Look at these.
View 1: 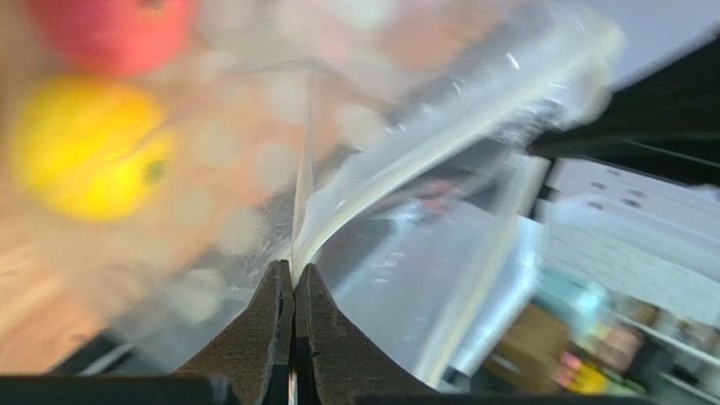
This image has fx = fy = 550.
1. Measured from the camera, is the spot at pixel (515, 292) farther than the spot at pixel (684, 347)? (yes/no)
No
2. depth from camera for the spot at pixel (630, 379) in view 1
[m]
Roughly 4.07m.
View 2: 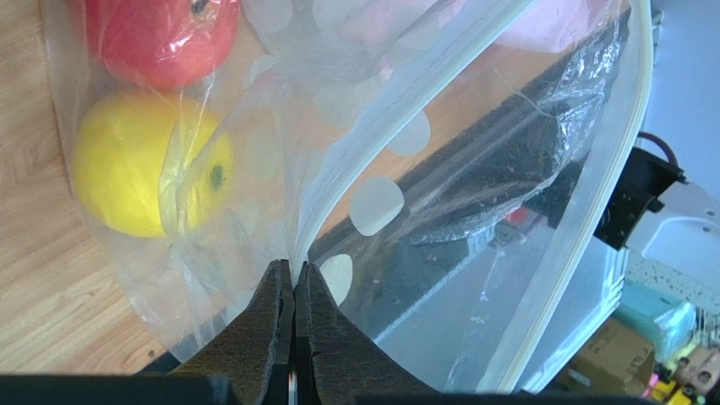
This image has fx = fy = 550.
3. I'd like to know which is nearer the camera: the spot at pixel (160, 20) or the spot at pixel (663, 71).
The spot at pixel (160, 20), I think.
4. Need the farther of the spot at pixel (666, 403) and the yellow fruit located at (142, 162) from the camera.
It's the spot at pixel (666, 403).
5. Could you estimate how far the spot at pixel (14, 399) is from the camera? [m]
Somewhere near 0.03m.
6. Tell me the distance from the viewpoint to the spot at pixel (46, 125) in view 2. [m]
I'd estimate 0.27m.
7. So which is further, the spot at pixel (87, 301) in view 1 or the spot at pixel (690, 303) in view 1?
The spot at pixel (690, 303) in view 1 is further away.
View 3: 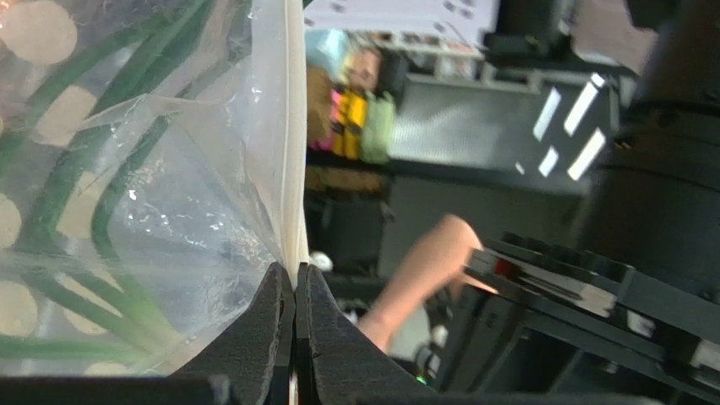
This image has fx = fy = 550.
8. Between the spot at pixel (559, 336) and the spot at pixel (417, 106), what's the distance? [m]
It's about 4.62m.
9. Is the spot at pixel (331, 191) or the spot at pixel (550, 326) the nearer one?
Closer: the spot at pixel (550, 326)
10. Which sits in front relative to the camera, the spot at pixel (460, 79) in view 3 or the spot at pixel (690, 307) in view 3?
Should be the spot at pixel (690, 307) in view 3.
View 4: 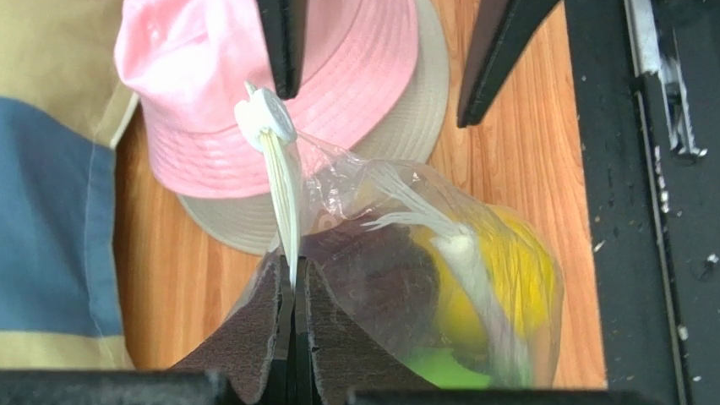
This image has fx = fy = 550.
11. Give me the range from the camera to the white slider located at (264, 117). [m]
About 0.13m.
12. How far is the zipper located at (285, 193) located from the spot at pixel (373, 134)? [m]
Estimated: 0.23m.
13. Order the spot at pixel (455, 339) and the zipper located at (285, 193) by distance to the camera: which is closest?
Going with the zipper located at (285, 193).
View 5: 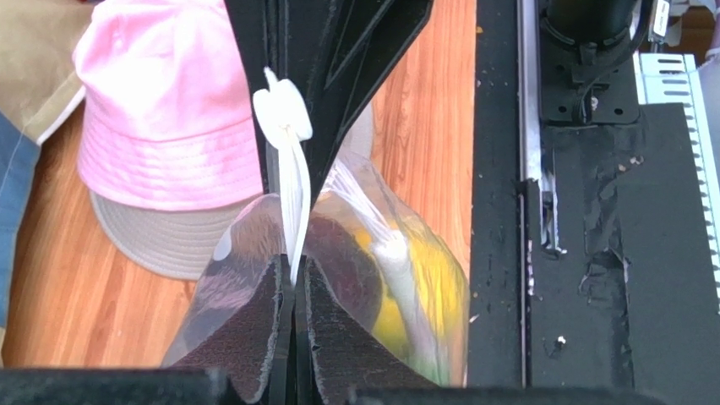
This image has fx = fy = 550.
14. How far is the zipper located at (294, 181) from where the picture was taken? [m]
It's about 0.14m away.
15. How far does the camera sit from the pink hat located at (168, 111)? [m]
0.33m or so.
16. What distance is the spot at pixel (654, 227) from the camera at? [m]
0.40m, roughly.
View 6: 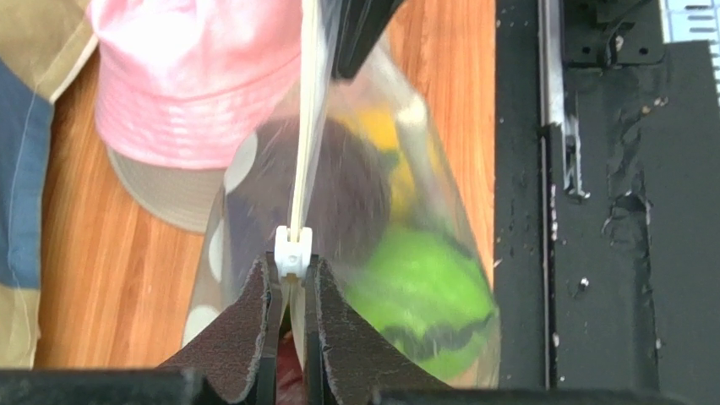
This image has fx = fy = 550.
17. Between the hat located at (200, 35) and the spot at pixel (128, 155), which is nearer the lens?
The hat located at (200, 35), by the look of it.
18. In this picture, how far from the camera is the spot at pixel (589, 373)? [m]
Its depth is about 0.37m.
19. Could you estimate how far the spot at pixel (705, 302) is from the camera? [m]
0.38m or so.
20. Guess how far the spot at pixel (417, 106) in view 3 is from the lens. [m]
Estimated at 4.69m.
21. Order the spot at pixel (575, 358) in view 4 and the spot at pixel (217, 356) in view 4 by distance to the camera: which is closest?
The spot at pixel (217, 356) in view 4.
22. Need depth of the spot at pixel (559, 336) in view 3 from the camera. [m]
The camera is 0.17m from the spot at pixel (559, 336) in view 3.
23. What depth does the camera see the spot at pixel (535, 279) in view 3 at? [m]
The depth is 0.18m.
